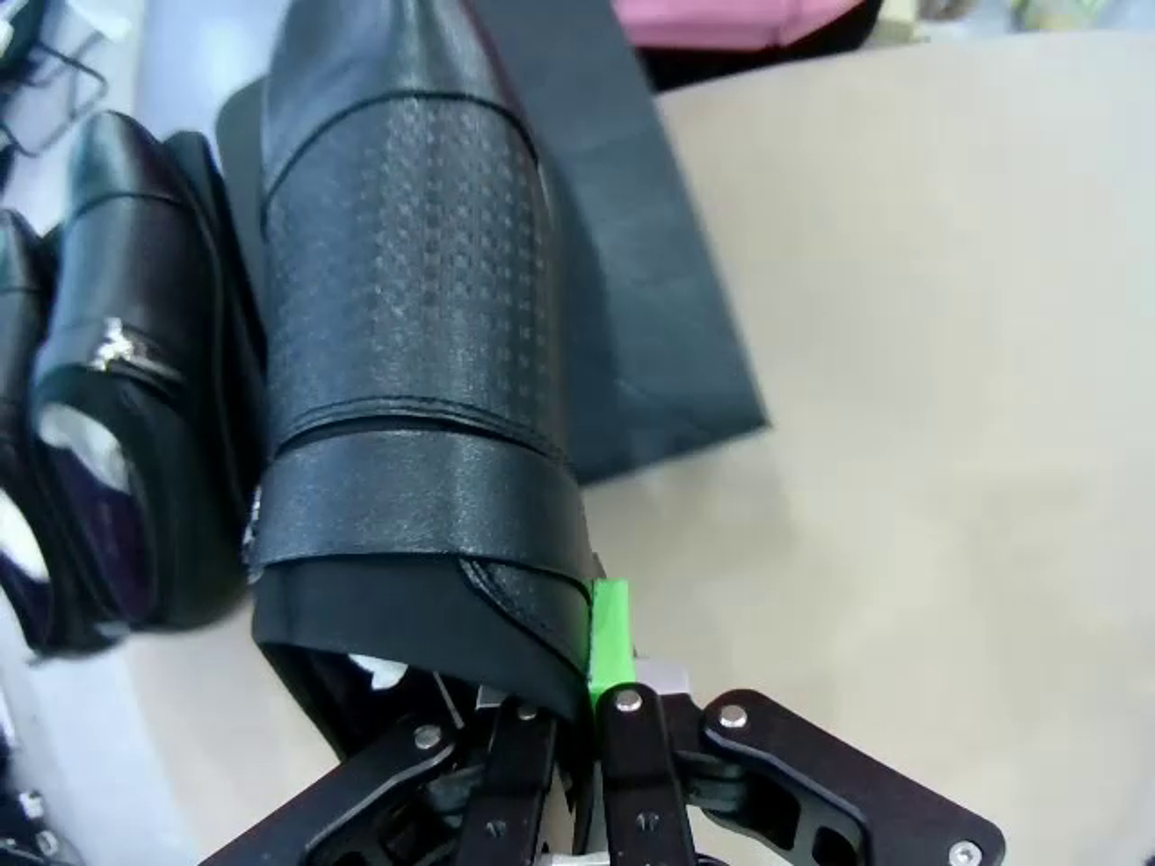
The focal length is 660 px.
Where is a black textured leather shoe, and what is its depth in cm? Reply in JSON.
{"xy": [423, 542], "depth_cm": 10.1}
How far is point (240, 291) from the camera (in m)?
0.294
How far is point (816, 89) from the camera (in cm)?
35.3
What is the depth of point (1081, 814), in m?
0.284
